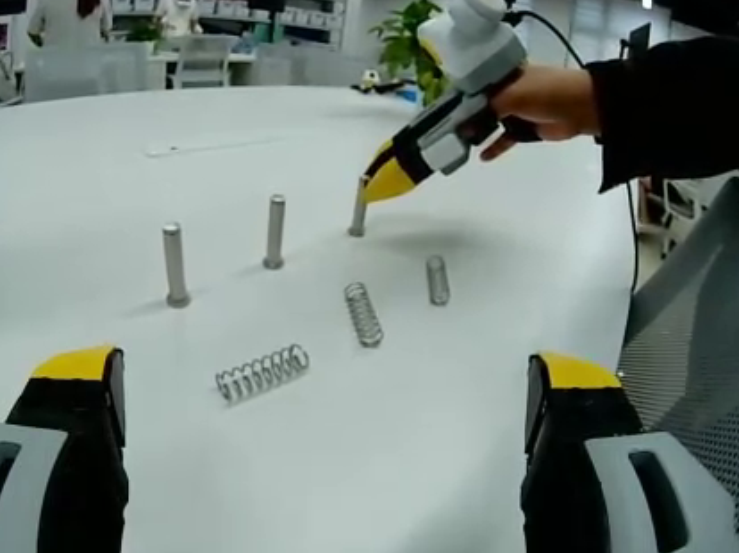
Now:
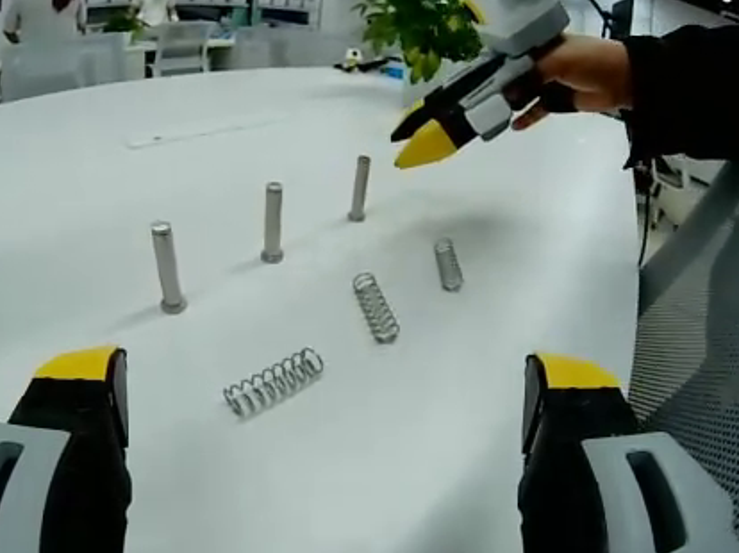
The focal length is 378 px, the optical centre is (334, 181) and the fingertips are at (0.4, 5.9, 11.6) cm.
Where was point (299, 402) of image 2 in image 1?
[287, 394]
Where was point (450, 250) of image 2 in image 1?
[441, 267]
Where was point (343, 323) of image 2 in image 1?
[332, 327]
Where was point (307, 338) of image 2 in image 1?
[297, 336]
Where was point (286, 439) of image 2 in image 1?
[270, 424]
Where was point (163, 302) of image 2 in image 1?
[169, 297]
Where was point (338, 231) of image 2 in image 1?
[337, 243]
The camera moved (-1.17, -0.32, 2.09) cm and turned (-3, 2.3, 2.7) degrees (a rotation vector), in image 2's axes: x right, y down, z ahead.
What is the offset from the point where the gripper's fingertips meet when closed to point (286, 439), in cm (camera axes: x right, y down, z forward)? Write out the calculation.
In image 1: (270, 424)
Lens distortion: too large to triangulate
Depth by eye ≈ 14.1 cm
Right of the camera ≈ -2.1 cm
Down from the camera ≈ 11.7 cm
From the fingertips = (right, down, depth) - fingertips = (-2.1, 11.7, 14.1) - (0.4, 5.9, 11.6) = (-2.5, 5.8, 2.5) cm
Between the fingers? no
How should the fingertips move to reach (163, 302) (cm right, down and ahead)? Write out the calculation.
In image 1: (169, 297)
Lens distortion: significant, but it mostly cancels in the depth
Without the rotation = (169, 297) rotated by (3, -2.3, -2.7) degrees = (159, 286)
Disparity in y = 286 - 302 = -16 px
Pixels from centre = 286 - 181 = 105 px
Depth = (focal length × move down - pixels from centre × move ahead) / disparity = (378 × (-0.32) - 105 × 2.09) / (-16) = (-120.96 - 219.45) / (-16) = -340.41 / (-16) = 21.3 cm
Right of the camera ≈ -10.8 cm
Down from the camera ≈ 7.6 cm
From the fingertips = (right, down, depth) - fingertips = (-10.8, 7.6, 21.3) - (0.4, 5.9, 11.6) = (-11.2, 1.7, 9.7) cm
Between the fingers? no
